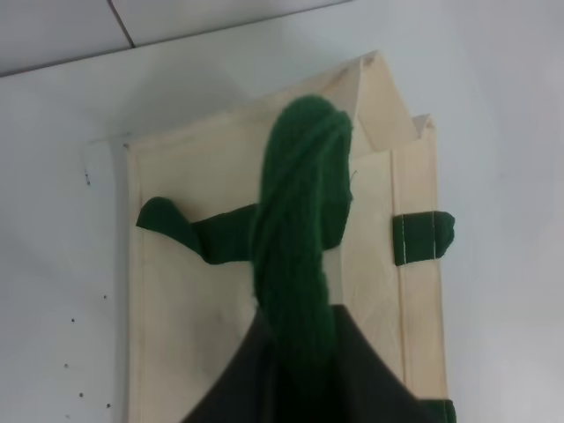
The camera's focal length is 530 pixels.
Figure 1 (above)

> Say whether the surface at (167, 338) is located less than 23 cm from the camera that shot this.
No
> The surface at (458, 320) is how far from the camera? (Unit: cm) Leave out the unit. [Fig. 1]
44.1
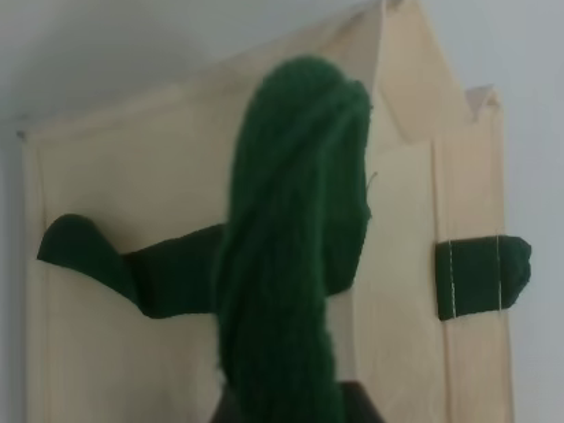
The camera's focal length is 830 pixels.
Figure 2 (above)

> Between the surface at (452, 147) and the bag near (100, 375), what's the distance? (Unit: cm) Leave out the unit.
22.6
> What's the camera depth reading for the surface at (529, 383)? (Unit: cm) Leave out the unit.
44.2
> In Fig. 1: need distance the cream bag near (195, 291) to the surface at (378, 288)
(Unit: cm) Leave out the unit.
15.0
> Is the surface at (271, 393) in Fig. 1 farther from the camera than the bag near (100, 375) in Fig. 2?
No
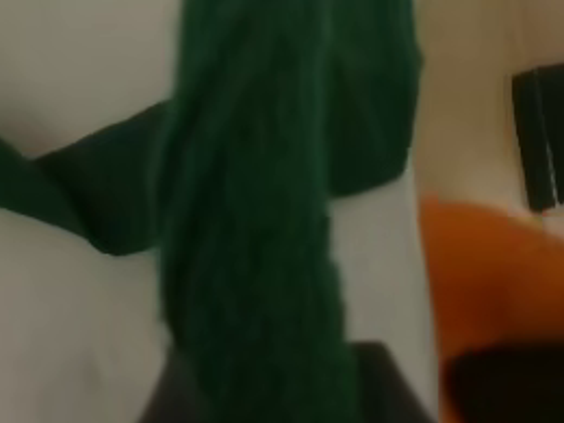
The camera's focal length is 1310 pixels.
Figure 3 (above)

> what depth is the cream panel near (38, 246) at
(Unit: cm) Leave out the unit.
44.3
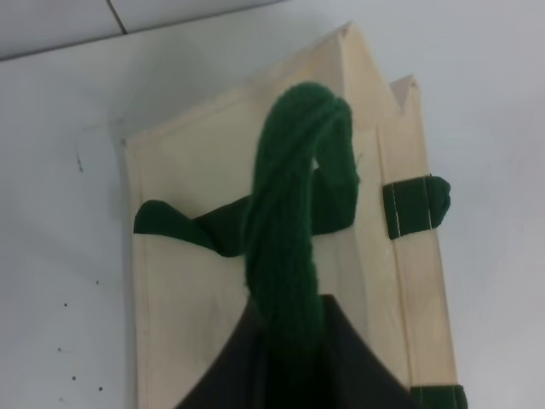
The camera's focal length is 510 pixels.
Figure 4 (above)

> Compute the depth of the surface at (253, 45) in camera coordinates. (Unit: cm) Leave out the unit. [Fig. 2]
48.3
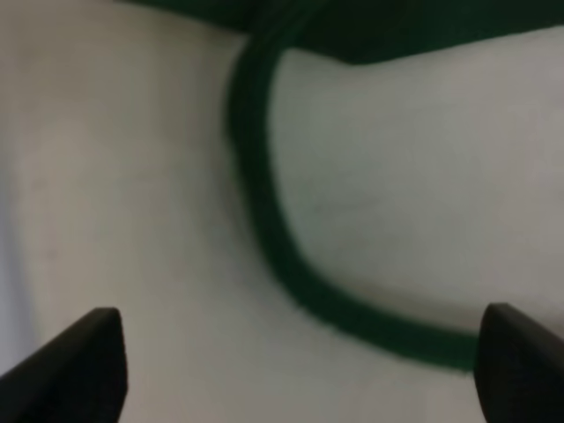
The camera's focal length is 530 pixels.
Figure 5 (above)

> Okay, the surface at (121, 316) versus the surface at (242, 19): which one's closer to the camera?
surface at (121, 316)
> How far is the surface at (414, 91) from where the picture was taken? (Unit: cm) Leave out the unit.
19.4
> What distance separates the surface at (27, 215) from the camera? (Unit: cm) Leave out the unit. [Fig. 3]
44.5
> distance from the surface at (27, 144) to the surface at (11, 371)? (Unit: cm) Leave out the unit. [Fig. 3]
7.6
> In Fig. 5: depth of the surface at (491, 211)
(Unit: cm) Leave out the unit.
20.5
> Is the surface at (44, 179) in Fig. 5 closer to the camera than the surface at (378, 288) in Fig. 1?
Yes
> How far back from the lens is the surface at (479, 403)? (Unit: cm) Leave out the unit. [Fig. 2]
42.4
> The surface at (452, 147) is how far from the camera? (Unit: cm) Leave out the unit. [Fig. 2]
45.2
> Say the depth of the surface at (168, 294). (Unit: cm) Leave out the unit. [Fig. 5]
20.8
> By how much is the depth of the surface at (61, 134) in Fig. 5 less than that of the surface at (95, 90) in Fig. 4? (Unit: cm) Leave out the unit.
26.8
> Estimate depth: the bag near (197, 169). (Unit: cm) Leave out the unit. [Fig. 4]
44.3
